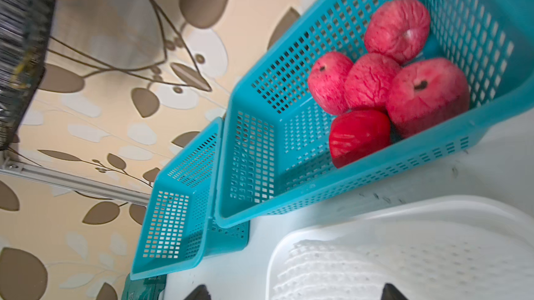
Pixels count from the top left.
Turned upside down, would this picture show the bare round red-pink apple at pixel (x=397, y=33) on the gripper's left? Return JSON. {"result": "yes"}
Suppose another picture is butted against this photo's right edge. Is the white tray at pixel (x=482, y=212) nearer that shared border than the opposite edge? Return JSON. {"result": "yes"}
